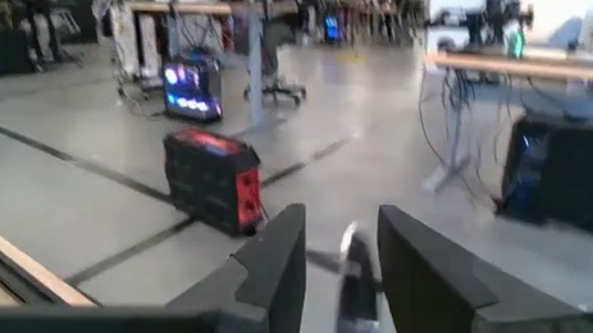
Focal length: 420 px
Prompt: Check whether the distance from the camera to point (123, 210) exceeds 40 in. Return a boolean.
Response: true

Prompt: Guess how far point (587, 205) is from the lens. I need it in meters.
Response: 1.830 m

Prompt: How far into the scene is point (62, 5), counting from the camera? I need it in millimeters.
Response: 4973 mm

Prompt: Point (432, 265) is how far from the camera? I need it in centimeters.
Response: 7.3 cm

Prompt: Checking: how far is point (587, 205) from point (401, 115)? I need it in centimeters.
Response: 194.2 cm

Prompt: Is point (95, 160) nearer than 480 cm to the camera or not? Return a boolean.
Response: true

